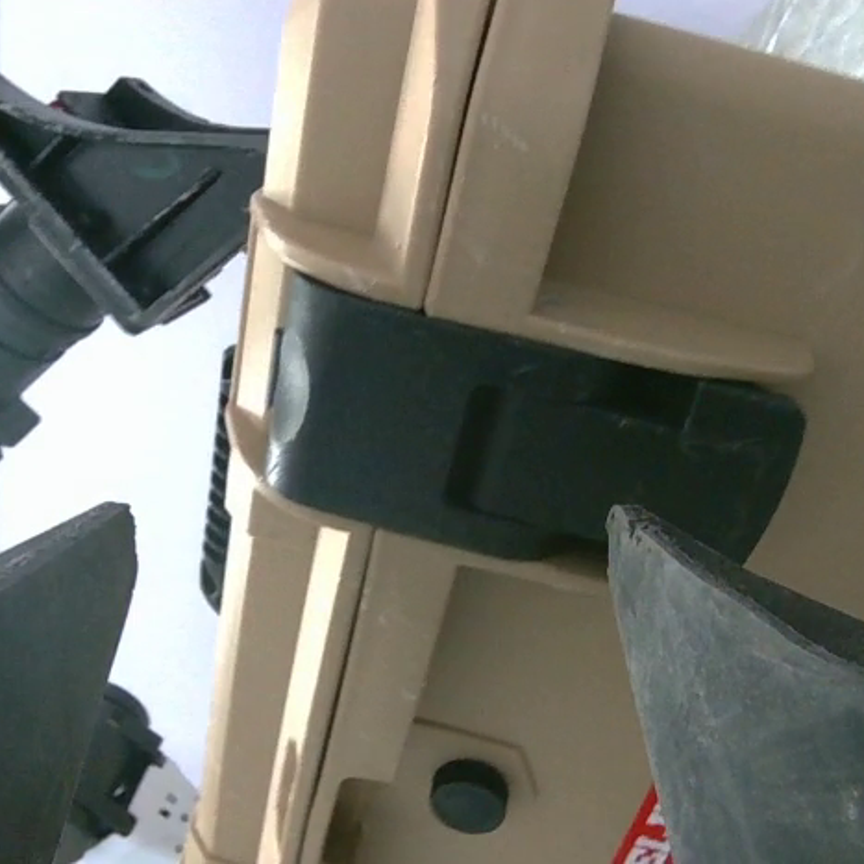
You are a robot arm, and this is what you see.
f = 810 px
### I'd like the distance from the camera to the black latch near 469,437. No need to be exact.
approximately 16 centimeters

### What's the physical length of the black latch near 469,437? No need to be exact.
approximately 11 centimeters

